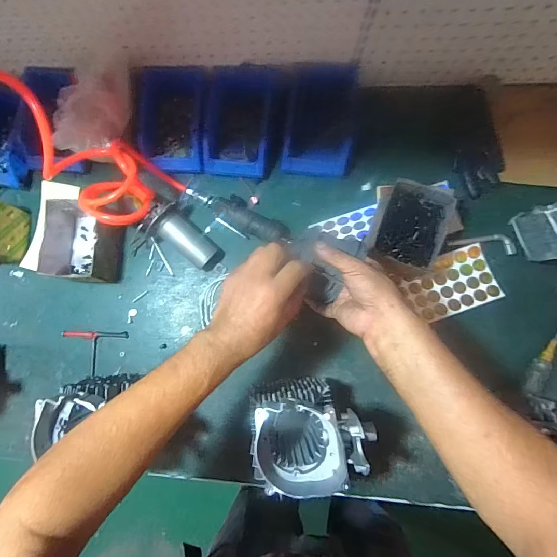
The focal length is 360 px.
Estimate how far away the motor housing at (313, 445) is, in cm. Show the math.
Opposite edges: (251, 437), (377, 437)
Physical size ≈ 18.7 cm
Apparent size = 377 - 251 = 126 px
Distance from the camera = focal length * physical size / apparent size = 360 * 18.7 / 126 = 53.4 cm
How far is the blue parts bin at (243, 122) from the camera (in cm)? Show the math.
Opposite edges: (243, 64), (233, 176)
Physical size ≈ 21.0 cm
Apparent size = sqrt((243 - 233)^2 + (176 - 64)^2) = 112 px
Distance from the camera = focal length * physical size / apparent size = 360 * 21.0 / 112 = 67.5 cm
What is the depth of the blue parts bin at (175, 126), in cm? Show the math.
Opposite edges: (172, 66), (169, 172)
Physical size ≈ 19.9 cm
Apparent size = sqrt((172 - 169)^2 + (172 - 66)^2) = 106 px
Distance from the camera = focal length * physical size / apparent size = 360 * 19.9 / 106 = 67.6 cm
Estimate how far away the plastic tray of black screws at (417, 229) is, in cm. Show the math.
Opposite edges: (427, 185), (403, 279)
Physical size ≈ 16.0 cm
Apparent size = sqrt((427 - 403)^2 + (279 - 185)^2) = 97 px
Distance from the camera = focal length * physical size / apparent size = 360 * 16.0 / 97 = 59.4 cm
